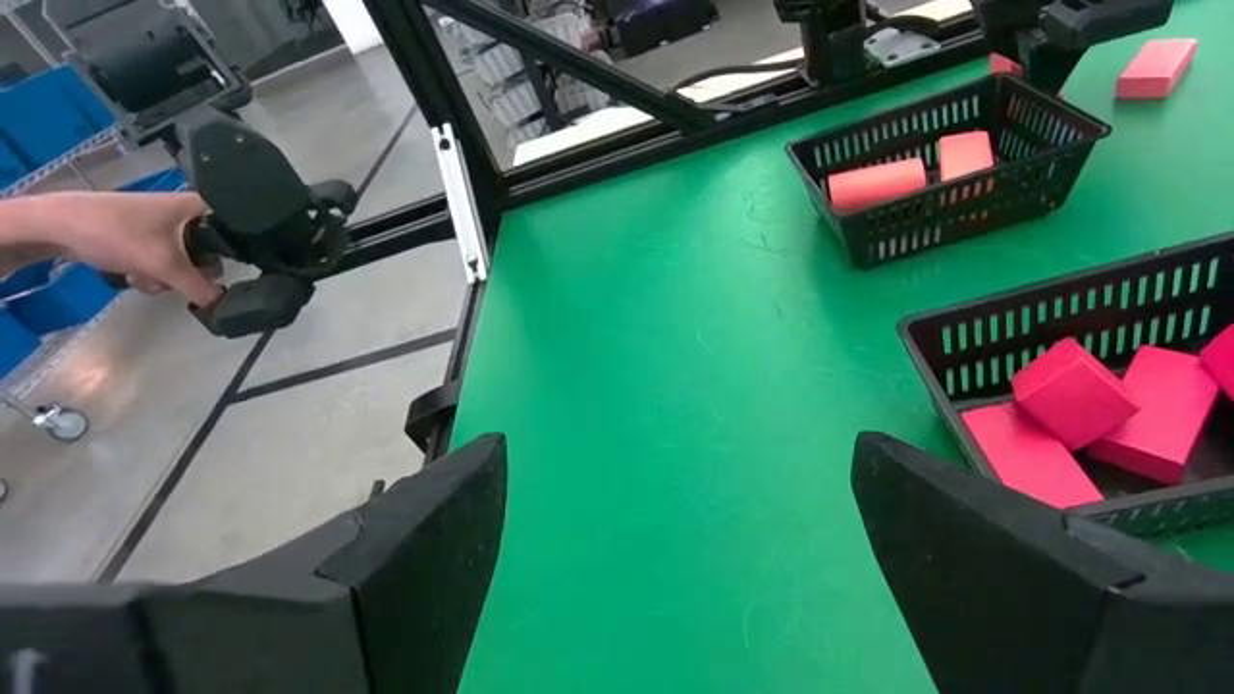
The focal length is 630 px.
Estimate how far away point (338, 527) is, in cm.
7.0
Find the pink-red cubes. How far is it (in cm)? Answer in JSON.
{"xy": [1071, 392], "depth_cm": 24.3}
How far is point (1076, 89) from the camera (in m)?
0.45
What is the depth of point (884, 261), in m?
0.38
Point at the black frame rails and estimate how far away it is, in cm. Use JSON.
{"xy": [577, 78], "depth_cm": 53.8}
